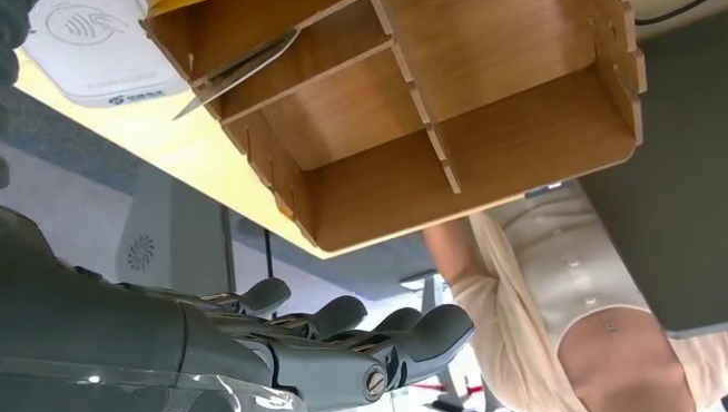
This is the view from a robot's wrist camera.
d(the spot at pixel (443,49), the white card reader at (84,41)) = 8.2 inches
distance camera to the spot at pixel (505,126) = 11.9 inches
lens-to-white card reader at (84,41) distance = 10.4 inches
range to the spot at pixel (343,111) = 12.3 inches
